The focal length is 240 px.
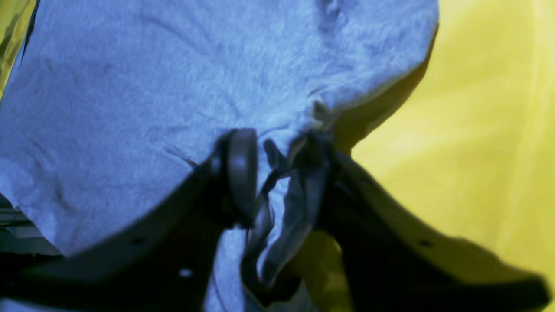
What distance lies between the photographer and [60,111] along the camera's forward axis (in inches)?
10.99

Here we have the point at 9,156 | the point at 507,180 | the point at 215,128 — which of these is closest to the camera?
the point at 507,180

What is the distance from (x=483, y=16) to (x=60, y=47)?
43.2 centimetres

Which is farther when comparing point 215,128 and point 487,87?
point 215,128

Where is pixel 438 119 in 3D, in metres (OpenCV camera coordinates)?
(0.106, -0.025, 0.157)

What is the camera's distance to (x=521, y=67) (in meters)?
0.146

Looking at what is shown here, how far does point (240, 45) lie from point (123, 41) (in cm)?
14.8

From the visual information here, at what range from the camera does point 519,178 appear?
0.461 feet

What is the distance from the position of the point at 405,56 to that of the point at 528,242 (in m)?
0.129

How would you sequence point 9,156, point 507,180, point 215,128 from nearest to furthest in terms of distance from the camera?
point 507,180 → point 215,128 → point 9,156

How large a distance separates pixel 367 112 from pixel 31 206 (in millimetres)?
373

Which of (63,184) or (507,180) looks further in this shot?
(63,184)

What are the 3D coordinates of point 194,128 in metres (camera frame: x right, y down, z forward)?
(-0.079, -0.026, 0.219)

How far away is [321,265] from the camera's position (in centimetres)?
15.0

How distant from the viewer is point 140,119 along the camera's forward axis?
24.0 centimetres

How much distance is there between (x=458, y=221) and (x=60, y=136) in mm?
393

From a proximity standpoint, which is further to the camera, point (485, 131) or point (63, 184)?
point (63, 184)

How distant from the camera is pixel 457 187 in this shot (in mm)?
150

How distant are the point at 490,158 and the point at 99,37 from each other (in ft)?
1.268

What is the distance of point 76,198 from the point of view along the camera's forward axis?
25.2cm

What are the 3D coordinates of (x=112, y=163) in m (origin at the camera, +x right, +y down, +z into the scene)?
(-0.172, 0.007, 0.244)

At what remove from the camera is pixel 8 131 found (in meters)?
0.303

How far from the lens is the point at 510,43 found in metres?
0.150
